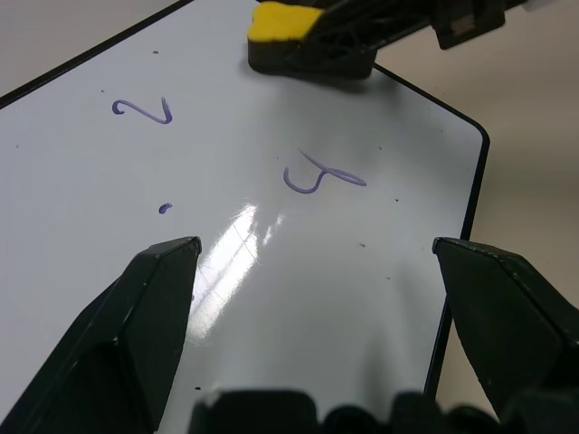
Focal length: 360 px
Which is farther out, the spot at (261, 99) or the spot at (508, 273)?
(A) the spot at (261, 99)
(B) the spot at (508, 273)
(A)
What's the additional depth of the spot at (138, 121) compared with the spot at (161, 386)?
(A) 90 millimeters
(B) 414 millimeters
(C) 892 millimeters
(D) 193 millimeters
(A)
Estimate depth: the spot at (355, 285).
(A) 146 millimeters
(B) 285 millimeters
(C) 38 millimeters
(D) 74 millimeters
(A)
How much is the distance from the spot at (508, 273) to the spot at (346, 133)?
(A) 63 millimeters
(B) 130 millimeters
(B)
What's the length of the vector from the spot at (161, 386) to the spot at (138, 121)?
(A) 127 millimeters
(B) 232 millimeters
(A)
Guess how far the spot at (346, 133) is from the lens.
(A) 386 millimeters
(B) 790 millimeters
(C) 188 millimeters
(C)
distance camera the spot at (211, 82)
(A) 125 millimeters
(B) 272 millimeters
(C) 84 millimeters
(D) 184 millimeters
(D)
